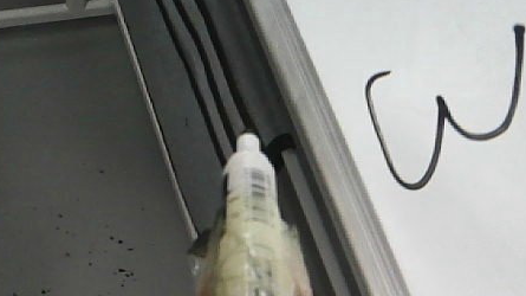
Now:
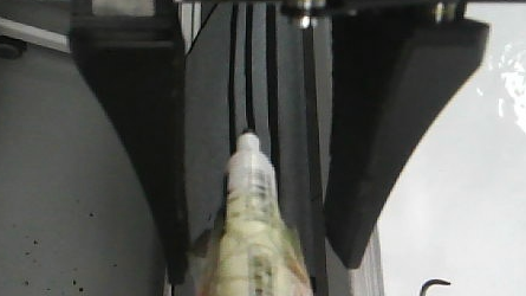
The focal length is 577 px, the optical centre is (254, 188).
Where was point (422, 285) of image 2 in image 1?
[365, 85]
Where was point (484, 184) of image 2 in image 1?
out of view
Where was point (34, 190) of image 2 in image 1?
[38, 168]
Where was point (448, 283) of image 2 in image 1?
[389, 72]
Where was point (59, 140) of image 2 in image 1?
[42, 113]
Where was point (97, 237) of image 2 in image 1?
[115, 190]
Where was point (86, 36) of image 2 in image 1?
moved
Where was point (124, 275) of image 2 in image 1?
[154, 215]
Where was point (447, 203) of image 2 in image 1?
out of view
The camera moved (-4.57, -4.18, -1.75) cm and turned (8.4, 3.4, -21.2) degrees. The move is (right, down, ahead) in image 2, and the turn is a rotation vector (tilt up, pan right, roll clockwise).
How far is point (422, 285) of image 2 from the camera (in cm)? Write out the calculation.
In image 1: (365, 85)
Lens distortion: small
With the camera's turn undone = (365, 85) rotated by (-8.4, -3.4, 21.2) degrees = (343, 209)
Disparity in x = 343 - 422 = -79 px
Pixels from centre = 343 - 254 = 89 px
Depth = (focal length × move right - pixels from centre × move ahead) / disparity = (577 × (-4.57) - 89 × (-1.75)) / (-79) = (-2636.89 - (-155.75)) / (-79) = -2481.14 / (-79) = 31.4 cm
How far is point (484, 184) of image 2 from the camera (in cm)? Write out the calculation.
In image 1: out of view, so can't triangulate
Depth by eye ≈ 31.7 cm
